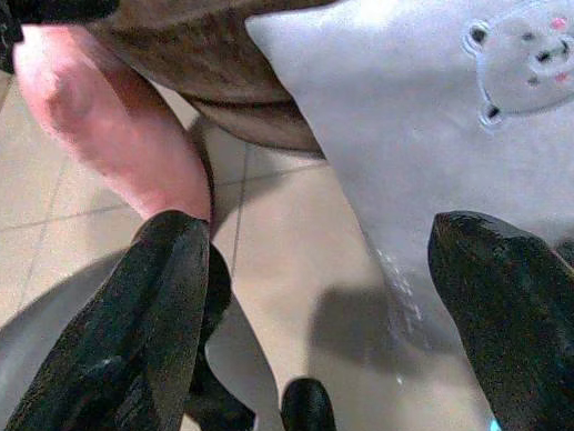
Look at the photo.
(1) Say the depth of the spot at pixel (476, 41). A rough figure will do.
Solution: roughly 26 centimetres
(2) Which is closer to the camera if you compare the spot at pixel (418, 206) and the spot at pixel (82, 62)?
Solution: the spot at pixel (418, 206)
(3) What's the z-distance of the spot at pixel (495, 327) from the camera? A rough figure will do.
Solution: roughly 8 centimetres
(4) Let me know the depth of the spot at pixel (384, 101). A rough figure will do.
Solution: roughly 30 centimetres
